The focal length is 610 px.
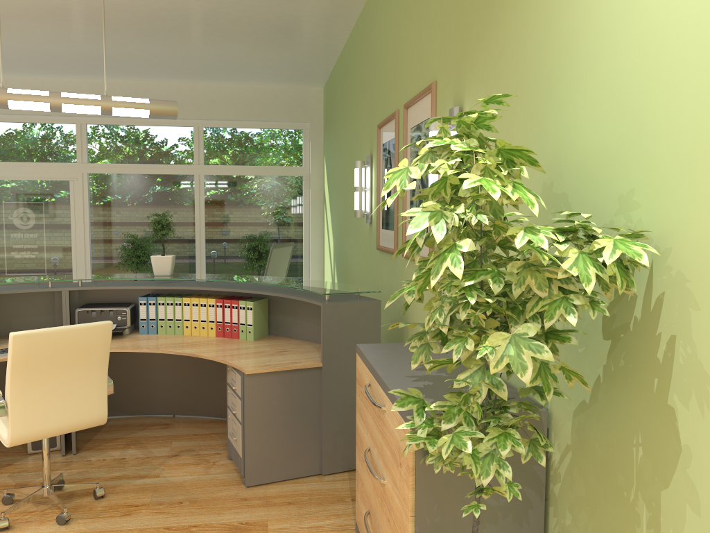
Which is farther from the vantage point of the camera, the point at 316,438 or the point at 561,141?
the point at 316,438

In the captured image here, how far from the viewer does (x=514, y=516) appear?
2.03 m

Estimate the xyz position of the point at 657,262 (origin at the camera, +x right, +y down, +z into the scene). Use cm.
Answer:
(73, -1, 148)

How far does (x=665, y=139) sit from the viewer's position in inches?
57.0

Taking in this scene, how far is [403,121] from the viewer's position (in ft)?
13.0

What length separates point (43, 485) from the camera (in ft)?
11.0

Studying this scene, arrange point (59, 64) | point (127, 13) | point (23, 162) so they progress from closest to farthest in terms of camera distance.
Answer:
point (127, 13), point (59, 64), point (23, 162)

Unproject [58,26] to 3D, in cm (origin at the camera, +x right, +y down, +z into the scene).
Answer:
(-300, -243, 623)

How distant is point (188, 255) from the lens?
921cm

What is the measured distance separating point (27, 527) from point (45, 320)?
74.0 inches

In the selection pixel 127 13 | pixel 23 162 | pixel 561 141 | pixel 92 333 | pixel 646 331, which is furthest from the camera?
pixel 23 162

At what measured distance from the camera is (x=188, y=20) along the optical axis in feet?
19.7

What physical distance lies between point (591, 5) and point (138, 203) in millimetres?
8243

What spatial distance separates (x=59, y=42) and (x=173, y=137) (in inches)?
93.6

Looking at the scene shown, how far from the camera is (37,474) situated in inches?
150

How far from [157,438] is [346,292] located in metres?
1.86

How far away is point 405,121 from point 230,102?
566 cm

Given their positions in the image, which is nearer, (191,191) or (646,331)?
(646,331)

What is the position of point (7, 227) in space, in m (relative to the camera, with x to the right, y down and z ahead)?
(-4.97, -0.56, 8.79)

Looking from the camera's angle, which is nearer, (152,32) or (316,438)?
(316,438)

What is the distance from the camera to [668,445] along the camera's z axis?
1447 mm

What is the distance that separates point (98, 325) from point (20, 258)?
6673 mm

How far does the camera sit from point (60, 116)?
876 cm
